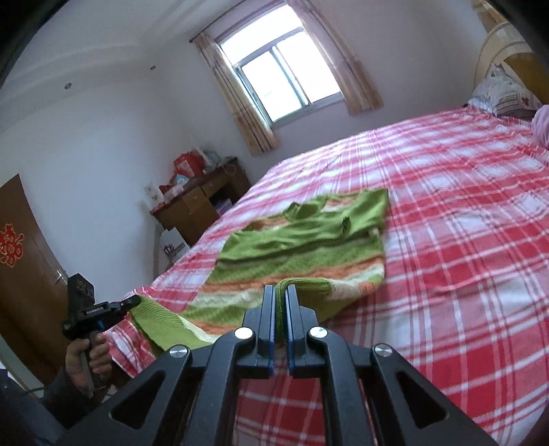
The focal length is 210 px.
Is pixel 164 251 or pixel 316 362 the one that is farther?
pixel 164 251

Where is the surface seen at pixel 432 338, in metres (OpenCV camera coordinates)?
(0.164, 0.109, 0.156)

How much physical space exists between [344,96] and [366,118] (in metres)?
0.310

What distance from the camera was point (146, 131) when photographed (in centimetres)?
199.2

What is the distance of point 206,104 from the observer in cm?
223.6

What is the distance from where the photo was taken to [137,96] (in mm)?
1838

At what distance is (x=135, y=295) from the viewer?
0.986 feet

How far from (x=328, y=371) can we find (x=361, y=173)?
680 mm

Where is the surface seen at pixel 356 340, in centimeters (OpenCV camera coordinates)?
(9.4, 12.4, 21.3)

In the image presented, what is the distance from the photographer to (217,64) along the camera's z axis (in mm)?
1800

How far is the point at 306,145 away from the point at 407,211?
82.15 inches

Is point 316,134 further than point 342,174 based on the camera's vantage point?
Yes

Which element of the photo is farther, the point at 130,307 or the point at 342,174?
the point at 342,174

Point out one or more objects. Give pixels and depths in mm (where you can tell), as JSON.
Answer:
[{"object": "brown door", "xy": [21, 261]}, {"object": "sweater", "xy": [302, 240], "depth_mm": 433}, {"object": "bed", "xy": [463, 223]}, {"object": "wooden desk", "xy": [202, 202], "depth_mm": 1985}]

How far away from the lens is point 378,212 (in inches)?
14.88

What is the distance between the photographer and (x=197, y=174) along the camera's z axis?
2.344m

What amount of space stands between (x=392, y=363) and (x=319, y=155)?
123.8 cm

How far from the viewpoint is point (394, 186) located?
45.8 centimetres
